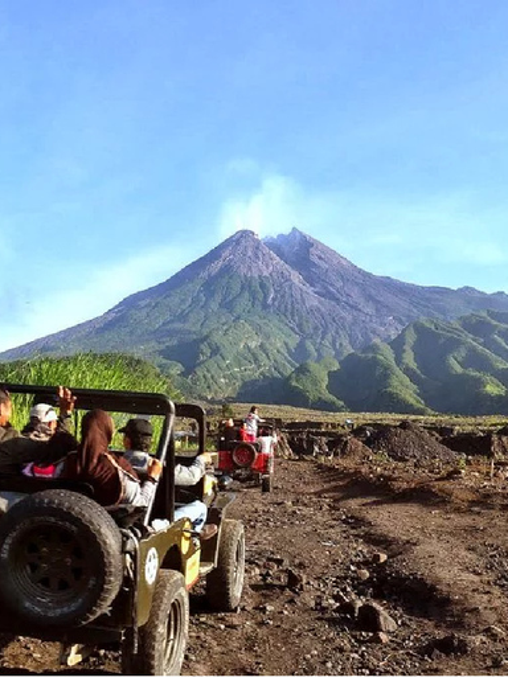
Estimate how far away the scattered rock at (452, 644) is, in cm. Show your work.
Opposite edges: (427, 646), (472, 645)
Real size ≈ 35.9 cm
Size in the image = √((472 - 427)² + (646 - 645)²) = 45 px
Focal length ≈ 710 px
Distance from the camera = focal length · real size / size in the image = 710 · 35.9 / 45 = 566.4 cm
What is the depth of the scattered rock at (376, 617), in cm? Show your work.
Opposite edges: (356, 622), (396, 622)
Real size ≈ 34.2 cm
Size in the image = 396 - 356 = 40 px
Distance from the camera = focal length · real size / size in the image = 710 · 34.2 / 40 = 607.1 cm
